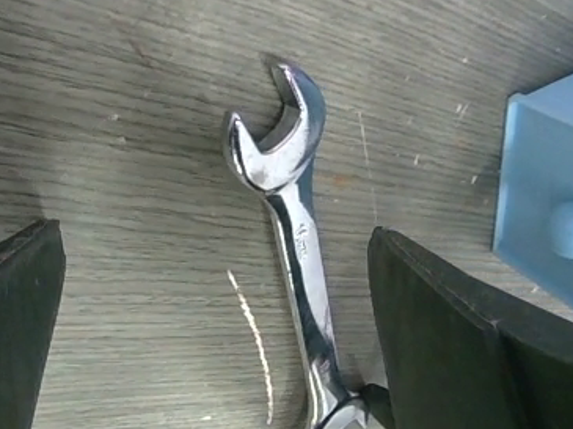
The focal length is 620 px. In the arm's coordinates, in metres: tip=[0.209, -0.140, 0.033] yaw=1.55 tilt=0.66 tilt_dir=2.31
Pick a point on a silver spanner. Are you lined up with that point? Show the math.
Silver spanner: at (273, 165)
Going straight down, the gripper lands at: (175, 199)
Gap right in the image ≈ 0.028 m
Gap up in the image ≈ 0.008 m
Image right, in the arm's axes = (cos(yaw), sin(yaw)) = (cos(1.55), sin(1.55)) = (0.021, 1.000)
Image up, in the arm's axes = (-sin(yaw), cos(yaw)) = (-1.000, 0.021)
Move = gap right × image right + gap up × image up = 0.028 × (0.021, 1.000) + 0.008 × (-1.000, 0.021) = (-0.007, 0.028) m
New position = tip + move = (0.209, -0.140) + (-0.007, 0.028) = (0.202, -0.112) m
Length of the move = √((-0.007)² + 0.028²) = 0.029 m
Lined up (within 0.02 m)? 0.029 ≥ 0.02, so no
